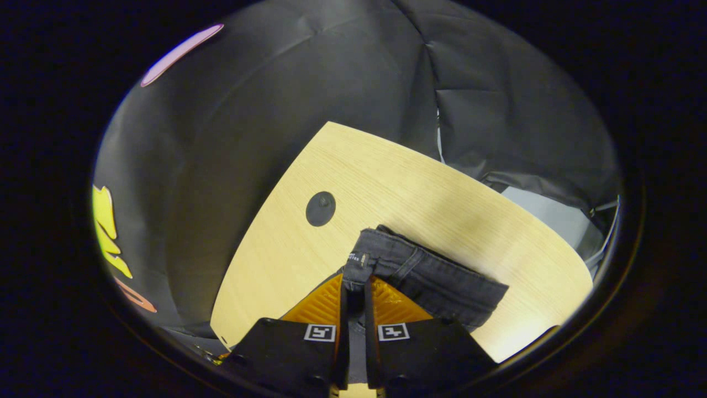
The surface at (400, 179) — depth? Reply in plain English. In camera coordinates, the surface at (400, 179) has a depth of 20.1 cm.
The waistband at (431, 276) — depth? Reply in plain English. In camera coordinates, the waistband at (431, 276) has a depth of 13.4 cm.
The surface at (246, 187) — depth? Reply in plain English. In camera coordinates, the surface at (246, 187) has a depth of 29.8 cm.
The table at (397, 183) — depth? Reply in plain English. In camera coordinates, the table at (397, 183) has a depth of 20.2 cm.
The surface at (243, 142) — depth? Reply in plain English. In camera coordinates, the surface at (243, 142) has a depth of 24.2 cm.
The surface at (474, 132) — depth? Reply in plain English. In camera coordinates, the surface at (474, 132) has a depth of 50.7 cm.
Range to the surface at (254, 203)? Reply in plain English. The surface at (254, 203) has a depth from the camera of 33.3 cm.
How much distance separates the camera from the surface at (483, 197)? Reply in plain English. The z-distance from the camera to the surface at (483, 197) is 14.4 cm.
